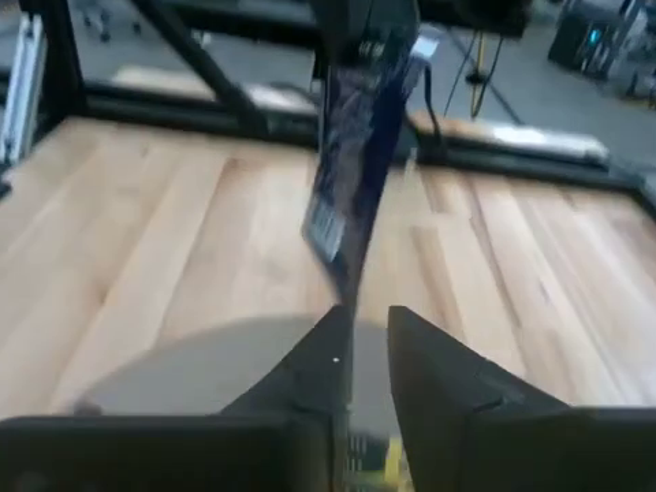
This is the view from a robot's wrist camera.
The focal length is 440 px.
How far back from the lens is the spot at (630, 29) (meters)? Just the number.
3.922
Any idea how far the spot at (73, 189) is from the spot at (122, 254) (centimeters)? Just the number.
11.0
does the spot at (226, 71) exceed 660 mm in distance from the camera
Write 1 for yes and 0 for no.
0
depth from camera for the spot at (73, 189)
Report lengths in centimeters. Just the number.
42.2
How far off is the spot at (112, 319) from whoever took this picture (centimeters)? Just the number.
31.6
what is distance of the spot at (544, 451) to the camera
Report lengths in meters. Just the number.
0.044
